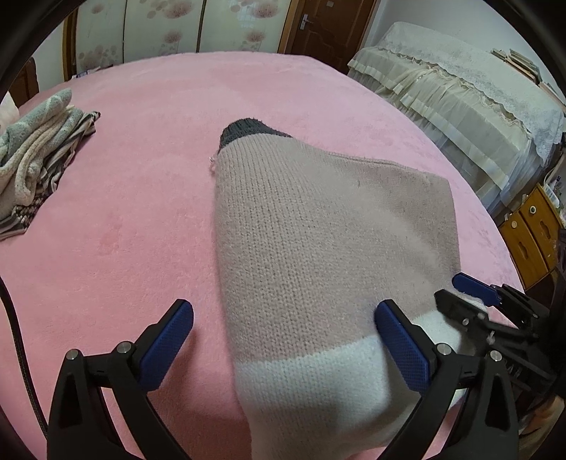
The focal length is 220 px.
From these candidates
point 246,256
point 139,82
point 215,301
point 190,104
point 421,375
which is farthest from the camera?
point 139,82

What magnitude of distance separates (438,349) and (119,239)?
0.22 metres

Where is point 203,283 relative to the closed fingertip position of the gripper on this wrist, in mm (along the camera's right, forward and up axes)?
(-55, 12, 4)

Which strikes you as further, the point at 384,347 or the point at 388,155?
the point at 388,155

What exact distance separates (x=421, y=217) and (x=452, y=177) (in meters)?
0.32

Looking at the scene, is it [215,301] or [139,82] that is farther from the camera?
[139,82]

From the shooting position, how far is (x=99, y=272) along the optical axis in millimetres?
127

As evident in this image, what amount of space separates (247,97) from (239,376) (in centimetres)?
44.5

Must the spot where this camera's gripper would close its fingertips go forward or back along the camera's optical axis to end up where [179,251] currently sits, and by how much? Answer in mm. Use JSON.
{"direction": "forward", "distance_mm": 22}

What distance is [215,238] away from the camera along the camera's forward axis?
0.17 metres

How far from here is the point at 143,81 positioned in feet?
1.42

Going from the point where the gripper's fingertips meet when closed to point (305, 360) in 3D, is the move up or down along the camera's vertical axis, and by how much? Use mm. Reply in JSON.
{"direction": "down", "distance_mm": 19}

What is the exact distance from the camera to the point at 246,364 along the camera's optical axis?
9.0cm

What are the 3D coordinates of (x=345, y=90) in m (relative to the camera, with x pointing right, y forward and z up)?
(0.200, 0.548, 0.471)

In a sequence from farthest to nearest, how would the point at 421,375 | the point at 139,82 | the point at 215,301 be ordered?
the point at 139,82
the point at 215,301
the point at 421,375

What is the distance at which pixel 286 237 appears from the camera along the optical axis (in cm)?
11.4

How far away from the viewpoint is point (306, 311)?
0.10m

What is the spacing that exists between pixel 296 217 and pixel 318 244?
0.065ft

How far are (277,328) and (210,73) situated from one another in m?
0.70

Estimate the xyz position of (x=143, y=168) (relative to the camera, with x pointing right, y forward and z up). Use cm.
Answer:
(-15.8, 20.2, 8.2)

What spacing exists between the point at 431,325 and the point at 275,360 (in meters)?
0.13

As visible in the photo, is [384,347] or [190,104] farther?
[190,104]

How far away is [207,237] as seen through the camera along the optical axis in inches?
6.48

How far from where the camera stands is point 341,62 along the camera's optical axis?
2010 millimetres

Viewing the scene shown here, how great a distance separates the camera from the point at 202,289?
140mm

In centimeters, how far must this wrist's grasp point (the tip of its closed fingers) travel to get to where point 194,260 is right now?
7.1

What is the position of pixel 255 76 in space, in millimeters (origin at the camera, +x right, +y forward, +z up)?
(-78, 497, 475)
